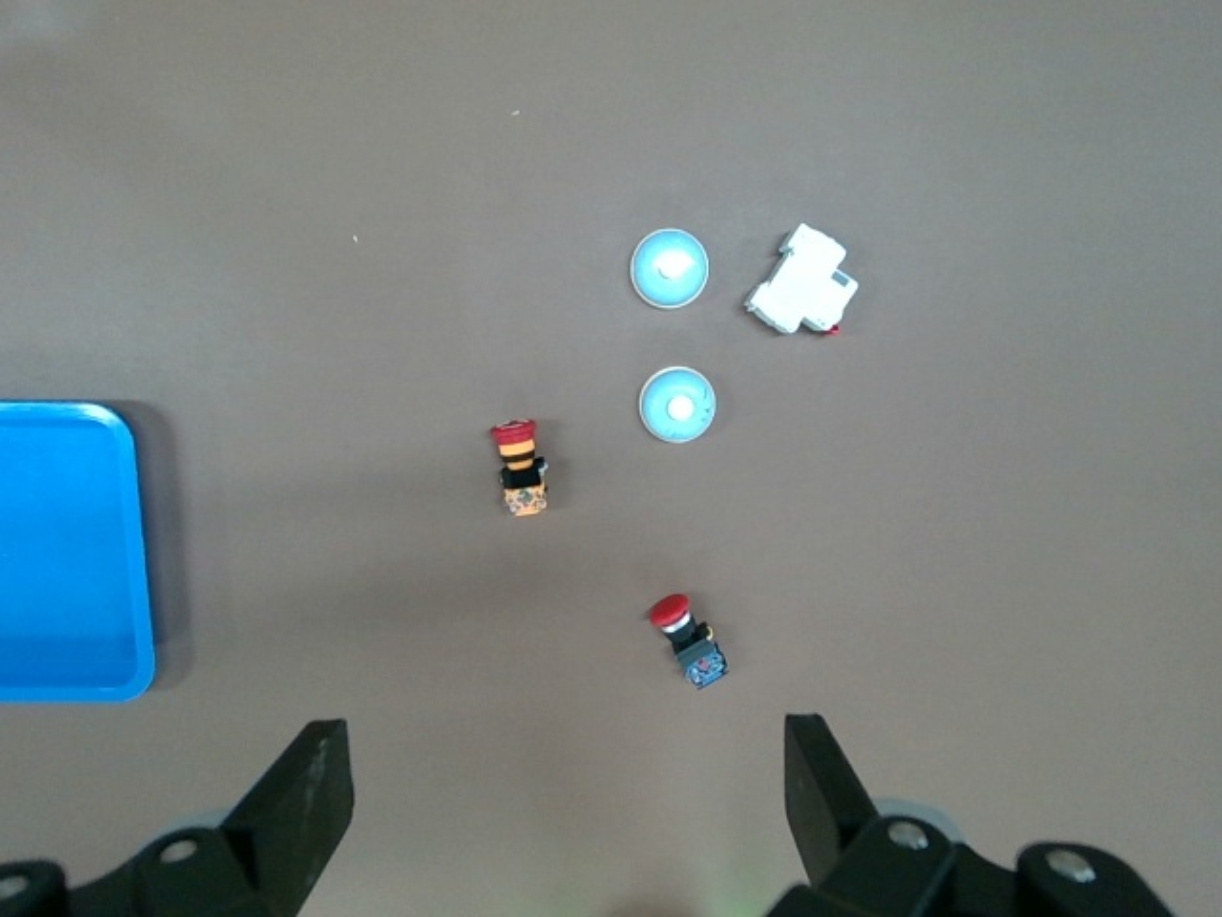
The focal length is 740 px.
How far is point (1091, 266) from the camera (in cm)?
61.3
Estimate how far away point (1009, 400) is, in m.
0.632
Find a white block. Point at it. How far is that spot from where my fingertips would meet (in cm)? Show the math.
Where the fingertips would meet: at (566, 730), depth ≈ 16.4 cm
White block: at (802, 281), depth ≈ 58.4 cm
Forward = object depth − fingertip depth = 58.4 − 16.4 = 42.0 cm
Right of the fingertips ≈ 15.9 cm
Down from the fingertips ≈ -20.2 cm
Total distance = √(forward² + right² + down²) = √(42.0² + 15.9² + (-20.2)²) = 49.2 cm
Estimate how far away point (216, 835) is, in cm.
10.5
